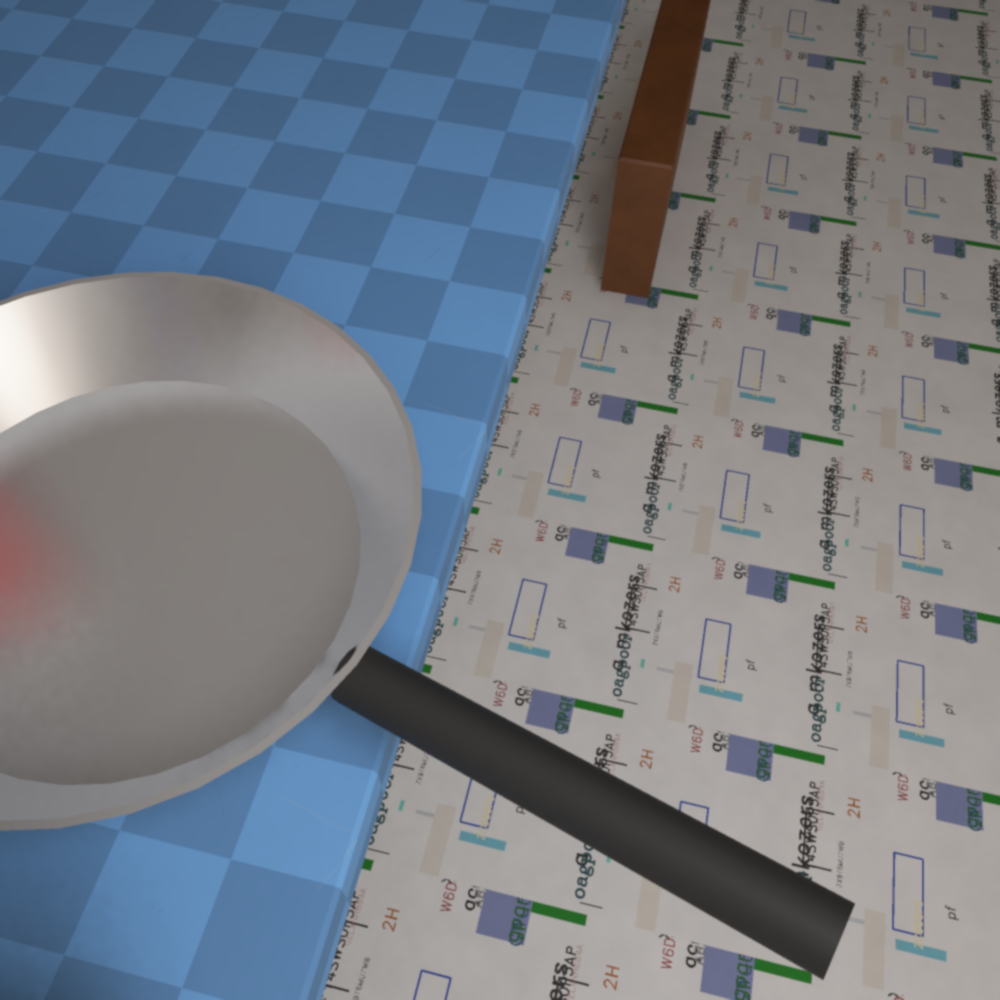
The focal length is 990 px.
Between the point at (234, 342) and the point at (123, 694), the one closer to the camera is the point at (123, 694).
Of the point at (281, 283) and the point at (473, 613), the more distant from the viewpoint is the point at (473, 613).
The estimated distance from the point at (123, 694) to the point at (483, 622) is 97 centimeters.
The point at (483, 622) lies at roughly 133 centimeters from the camera.
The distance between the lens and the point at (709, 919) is 113 centimeters.
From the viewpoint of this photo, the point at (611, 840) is 29 centimeters away.
